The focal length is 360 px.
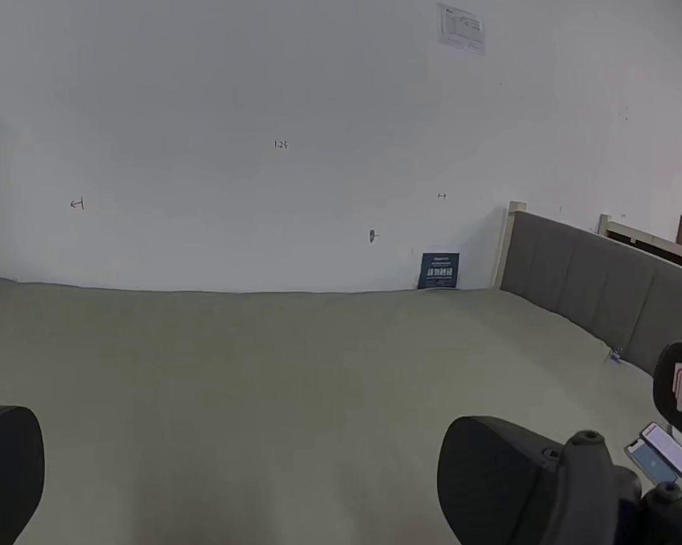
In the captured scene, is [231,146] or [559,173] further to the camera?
[559,173]

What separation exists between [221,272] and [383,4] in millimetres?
1072

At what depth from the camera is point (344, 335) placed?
3.013ft

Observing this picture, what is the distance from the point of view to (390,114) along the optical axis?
1.146 meters

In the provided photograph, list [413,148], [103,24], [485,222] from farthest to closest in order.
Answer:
1. [485,222]
2. [413,148]
3. [103,24]

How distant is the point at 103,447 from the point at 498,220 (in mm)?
1506

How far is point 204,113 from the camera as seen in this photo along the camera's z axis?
94.7 centimetres

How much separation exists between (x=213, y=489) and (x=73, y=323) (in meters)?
0.609

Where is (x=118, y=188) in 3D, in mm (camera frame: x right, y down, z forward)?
(-663, -255, 925)

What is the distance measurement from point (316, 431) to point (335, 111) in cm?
92.7

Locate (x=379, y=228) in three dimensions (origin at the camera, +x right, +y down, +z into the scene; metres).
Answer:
(0.135, -0.150, 1.260)

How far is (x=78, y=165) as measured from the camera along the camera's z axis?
2.809ft

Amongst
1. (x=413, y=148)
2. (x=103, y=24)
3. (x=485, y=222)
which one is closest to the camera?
(x=103, y=24)

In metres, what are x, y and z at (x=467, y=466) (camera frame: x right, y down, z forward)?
(0.035, 0.049, 0.083)

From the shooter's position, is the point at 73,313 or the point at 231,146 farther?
the point at 231,146

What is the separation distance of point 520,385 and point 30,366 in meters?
1.054

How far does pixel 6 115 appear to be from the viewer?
70.9cm

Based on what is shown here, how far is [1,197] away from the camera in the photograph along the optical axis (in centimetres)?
78.2

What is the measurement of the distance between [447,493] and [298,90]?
3.704 ft

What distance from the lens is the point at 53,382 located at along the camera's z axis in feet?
1.666

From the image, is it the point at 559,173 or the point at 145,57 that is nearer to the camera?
the point at 145,57

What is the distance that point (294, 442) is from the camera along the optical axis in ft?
1.766

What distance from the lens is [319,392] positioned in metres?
0.675
